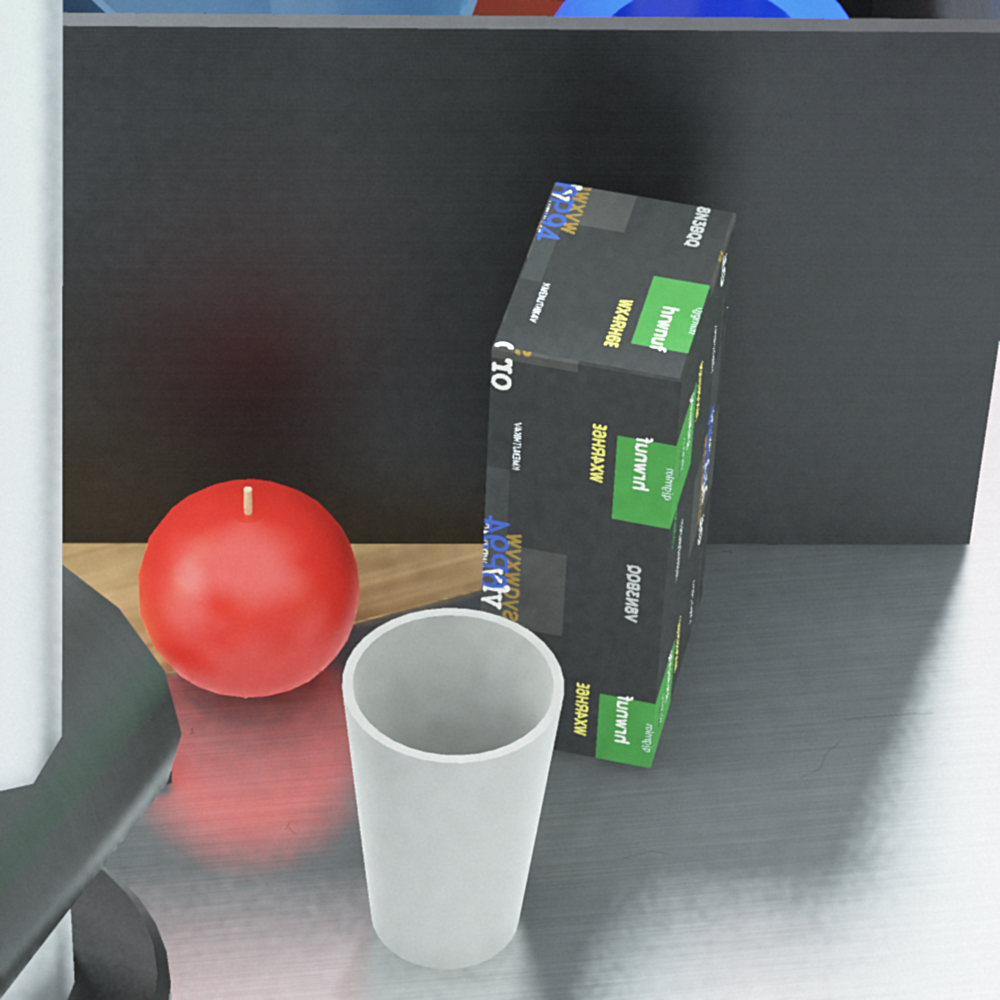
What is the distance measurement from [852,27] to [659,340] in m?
0.126

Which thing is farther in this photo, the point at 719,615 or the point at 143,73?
the point at 719,615

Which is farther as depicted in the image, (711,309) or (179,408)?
(179,408)

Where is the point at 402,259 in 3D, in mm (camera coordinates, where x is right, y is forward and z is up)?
(-32, 1367, 80)

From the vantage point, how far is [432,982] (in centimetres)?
129.9

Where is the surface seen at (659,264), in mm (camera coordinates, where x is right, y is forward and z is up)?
(50, 1302, 74)

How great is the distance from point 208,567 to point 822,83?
253 mm

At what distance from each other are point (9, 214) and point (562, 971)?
0.391m

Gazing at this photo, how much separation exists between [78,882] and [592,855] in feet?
0.711

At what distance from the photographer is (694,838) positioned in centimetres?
135.0

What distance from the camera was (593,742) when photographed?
1.369 metres

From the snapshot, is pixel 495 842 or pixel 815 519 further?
pixel 815 519

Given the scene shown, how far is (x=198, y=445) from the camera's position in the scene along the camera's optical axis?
141.8cm

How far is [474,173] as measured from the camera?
1344mm

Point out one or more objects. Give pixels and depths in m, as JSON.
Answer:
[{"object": "box", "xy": [608, 453], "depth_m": 1.286}]

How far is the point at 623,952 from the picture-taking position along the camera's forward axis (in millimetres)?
1311

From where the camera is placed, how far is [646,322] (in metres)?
1.280

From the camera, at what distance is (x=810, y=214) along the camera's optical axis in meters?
1.360
